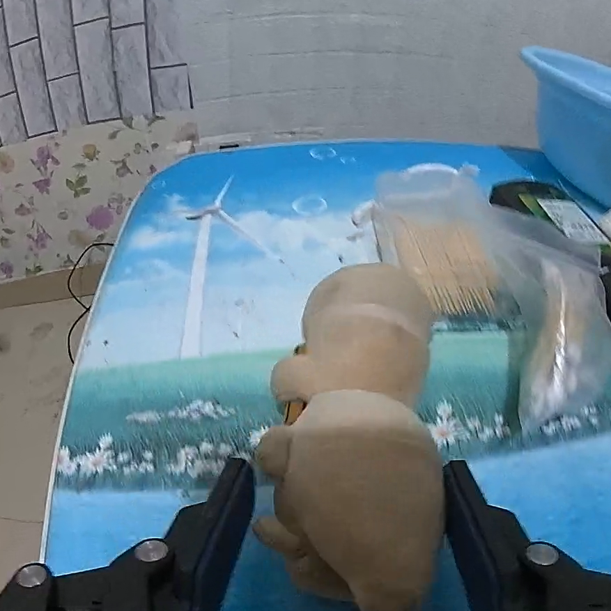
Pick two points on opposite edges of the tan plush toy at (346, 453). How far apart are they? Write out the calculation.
Actual size ≈ 4.6 cm
Edges: (256, 452), (439, 455)
Size in pixels = √((439 − 256)² + (455 − 452)²) = 183 px
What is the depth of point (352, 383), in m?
0.11
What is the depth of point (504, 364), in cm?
17.7
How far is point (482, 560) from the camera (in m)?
0.07
